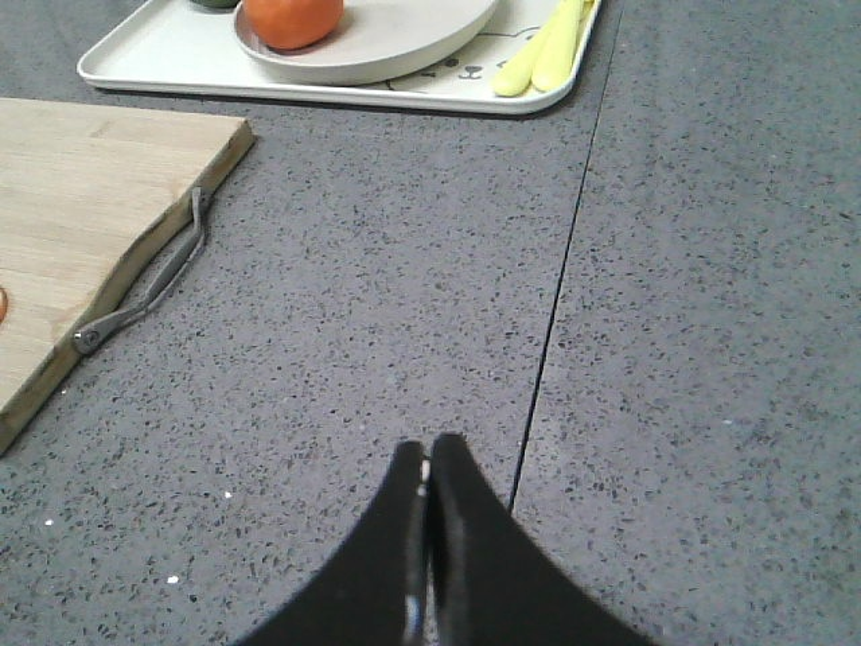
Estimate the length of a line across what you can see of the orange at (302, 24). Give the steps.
Real span: about 6.0 cm
Endpoints: (249, 24), (335, 24)
Span in pixels = 335 - 249 = 86 px
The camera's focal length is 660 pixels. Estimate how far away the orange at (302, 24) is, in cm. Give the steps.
Depth = focal length * real span / span in pixels = 660 * 6.0 / 86 = 46.0 cm
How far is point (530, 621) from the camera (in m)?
0.063
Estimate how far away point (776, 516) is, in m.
0.231
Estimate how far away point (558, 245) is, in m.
0.331
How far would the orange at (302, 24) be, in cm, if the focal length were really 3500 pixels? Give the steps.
Depth = focal length * real span / span in pixels = 3500 * 6.0 / 86 = 244.2 cm
